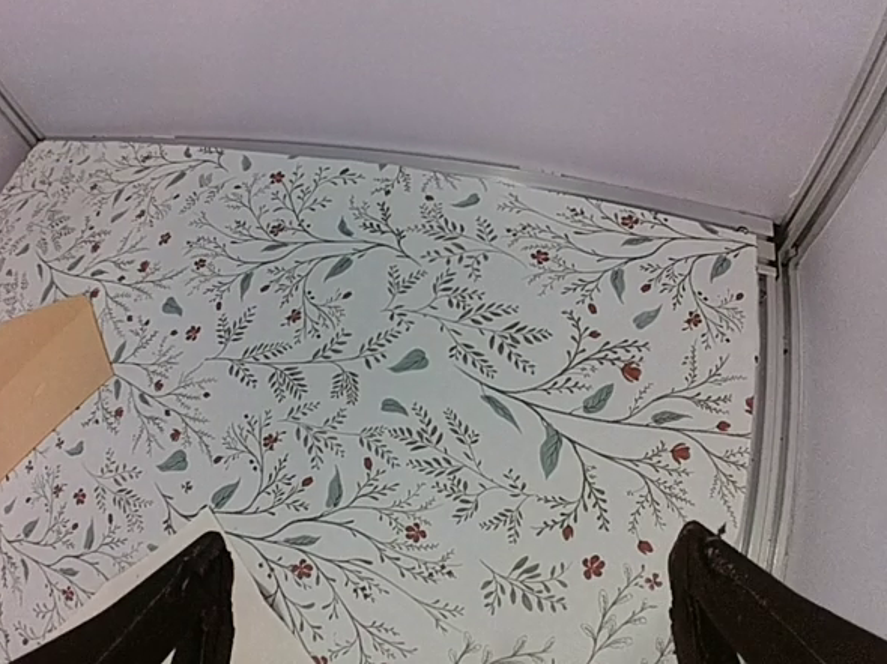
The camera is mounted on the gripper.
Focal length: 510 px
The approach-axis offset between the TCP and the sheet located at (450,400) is 0.255 metres.
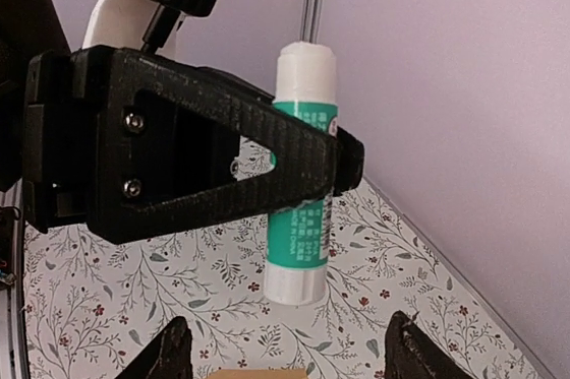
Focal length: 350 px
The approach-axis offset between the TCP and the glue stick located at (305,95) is 0.028 metres.
